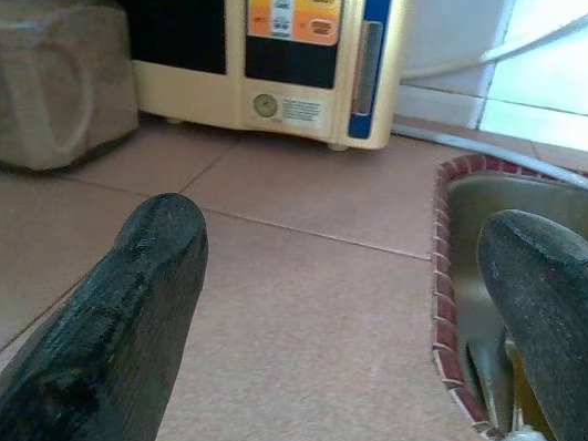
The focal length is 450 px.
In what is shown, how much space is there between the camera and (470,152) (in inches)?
16.74

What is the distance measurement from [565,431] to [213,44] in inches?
13.19

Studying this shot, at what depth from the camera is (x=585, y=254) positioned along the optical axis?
0.073 metres

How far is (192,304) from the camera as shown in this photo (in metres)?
0.092

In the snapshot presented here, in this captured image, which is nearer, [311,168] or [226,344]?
[226,344]

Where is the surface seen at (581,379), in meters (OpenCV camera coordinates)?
(0.044, 0.024, 0.065)

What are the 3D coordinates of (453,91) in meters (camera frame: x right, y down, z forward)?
(0.175, -0.141, 0.471)

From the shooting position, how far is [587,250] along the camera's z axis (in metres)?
0.075

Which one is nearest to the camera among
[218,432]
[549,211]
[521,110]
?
[218,432]

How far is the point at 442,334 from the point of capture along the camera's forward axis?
22.8 centimetres

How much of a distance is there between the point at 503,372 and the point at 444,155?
206 millimetres

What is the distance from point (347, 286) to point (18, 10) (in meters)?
0.250

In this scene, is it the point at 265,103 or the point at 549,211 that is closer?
the point at 265,103

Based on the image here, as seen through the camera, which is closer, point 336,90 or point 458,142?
point 336,90

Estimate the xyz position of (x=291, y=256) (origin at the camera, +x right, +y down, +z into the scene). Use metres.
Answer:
(-0.001, 0.022, 0.273)

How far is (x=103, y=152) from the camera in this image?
35.0 centimetres

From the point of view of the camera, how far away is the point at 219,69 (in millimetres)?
348

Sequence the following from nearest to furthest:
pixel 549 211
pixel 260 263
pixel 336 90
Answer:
pixel 260 263, pixel 336 90, pixel 549 211

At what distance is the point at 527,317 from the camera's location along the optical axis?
0.081 m

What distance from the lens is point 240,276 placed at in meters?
0.253

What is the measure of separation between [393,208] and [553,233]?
24.8cm

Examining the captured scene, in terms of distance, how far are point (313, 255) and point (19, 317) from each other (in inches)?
6.13

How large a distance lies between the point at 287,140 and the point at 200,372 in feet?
0.832
